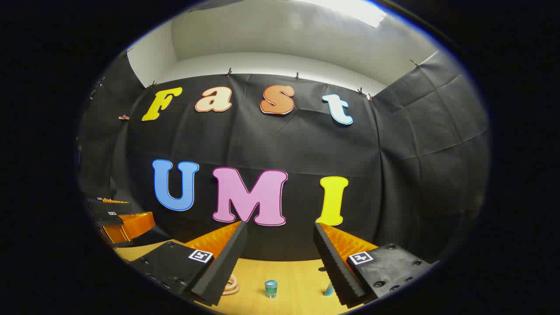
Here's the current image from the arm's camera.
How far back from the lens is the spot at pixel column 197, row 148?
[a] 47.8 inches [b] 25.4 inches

[b]

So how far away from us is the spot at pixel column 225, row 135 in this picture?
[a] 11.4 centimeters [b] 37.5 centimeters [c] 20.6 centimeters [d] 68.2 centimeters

[d]

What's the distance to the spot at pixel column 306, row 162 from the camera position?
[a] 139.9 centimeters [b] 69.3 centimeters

[b]

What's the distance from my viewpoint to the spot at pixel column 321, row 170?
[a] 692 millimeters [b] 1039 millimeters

[a]

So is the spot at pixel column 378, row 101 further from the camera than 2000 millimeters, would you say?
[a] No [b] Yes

[a]

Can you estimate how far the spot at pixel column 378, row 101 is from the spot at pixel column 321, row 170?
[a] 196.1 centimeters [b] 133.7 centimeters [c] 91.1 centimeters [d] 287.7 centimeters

[c]

